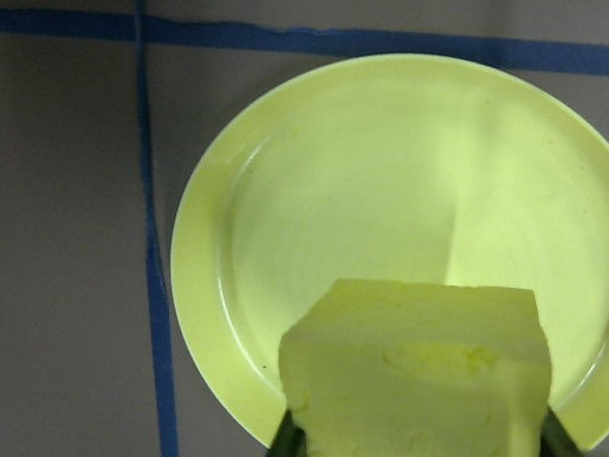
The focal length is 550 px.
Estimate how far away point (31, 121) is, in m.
0.234
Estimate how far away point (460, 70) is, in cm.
19.1
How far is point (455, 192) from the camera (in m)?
0.210
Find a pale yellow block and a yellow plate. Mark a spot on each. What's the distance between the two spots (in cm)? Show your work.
Pale yellow block: pixel (421, 397), depth ≈ 12.1 cm
Yellow plate: pixel (228, 284), depth ≈ 23.8 cm
Gap in the image plane ≈ 7.5 cm
Depth gap = 23.8 - 12.1 = 11.7 cm
Distance = sqrt(gap in the image plane^2 + depth gap^2) = sqrt(7.5^2 + 11.7^2) = 13.9 cm
